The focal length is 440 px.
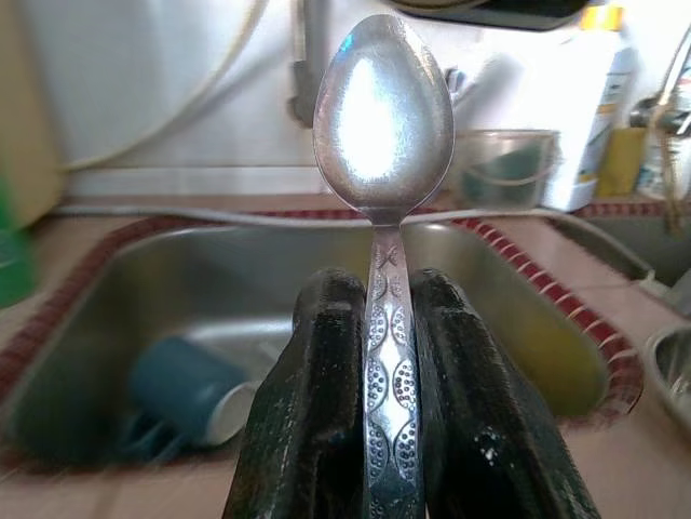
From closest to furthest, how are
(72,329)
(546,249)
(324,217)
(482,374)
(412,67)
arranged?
1. (482,374)
2. (412,67)
3. (72,329)
4. (546,249)
5. (324,217)

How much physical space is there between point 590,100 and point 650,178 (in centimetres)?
20.4

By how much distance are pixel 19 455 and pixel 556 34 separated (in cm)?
63.5

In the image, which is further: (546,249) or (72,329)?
(546,249)

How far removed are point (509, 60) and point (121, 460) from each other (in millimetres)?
587

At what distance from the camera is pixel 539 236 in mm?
463

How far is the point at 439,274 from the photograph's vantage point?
9.8cm

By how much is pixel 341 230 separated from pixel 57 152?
1.062 ft

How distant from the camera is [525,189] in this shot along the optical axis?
0.49m

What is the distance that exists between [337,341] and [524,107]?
58.1 cm

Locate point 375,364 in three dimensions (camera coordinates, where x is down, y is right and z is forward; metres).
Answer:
(0.018, 0.004, 0.072)

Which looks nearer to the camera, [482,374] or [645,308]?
[482,374]

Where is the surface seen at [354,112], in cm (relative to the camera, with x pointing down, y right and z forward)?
(-3.7, 0.2, 11.4)

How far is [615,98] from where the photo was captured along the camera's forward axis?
1.609ft

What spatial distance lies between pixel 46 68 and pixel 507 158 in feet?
1.63

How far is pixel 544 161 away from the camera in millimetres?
495

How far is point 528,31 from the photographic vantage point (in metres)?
0.52

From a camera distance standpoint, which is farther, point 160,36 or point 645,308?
point 160,36

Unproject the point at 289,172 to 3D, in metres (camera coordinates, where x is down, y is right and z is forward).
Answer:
(-0.104, -0.074, 0.548)

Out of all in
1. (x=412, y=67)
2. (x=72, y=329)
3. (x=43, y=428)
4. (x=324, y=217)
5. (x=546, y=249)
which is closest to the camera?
(x=412, y=67)

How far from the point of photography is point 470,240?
0.49m

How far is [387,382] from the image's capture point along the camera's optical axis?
70 mm

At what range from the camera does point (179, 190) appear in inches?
20.99
